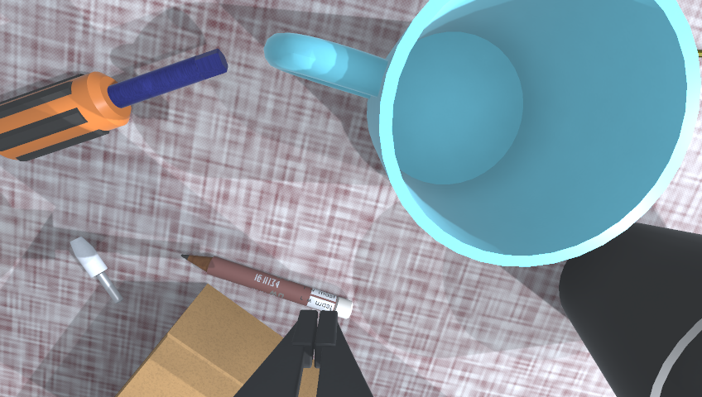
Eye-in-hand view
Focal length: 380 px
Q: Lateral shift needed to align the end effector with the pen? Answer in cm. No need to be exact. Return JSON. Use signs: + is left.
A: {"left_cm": 3}
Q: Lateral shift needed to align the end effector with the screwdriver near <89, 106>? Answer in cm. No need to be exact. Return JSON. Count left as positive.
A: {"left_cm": 9}
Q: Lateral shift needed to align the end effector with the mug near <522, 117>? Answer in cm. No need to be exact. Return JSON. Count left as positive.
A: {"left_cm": -9}
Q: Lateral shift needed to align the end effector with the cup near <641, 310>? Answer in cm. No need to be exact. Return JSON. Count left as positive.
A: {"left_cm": -11}
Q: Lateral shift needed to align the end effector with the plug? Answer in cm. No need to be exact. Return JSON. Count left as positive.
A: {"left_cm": 11}
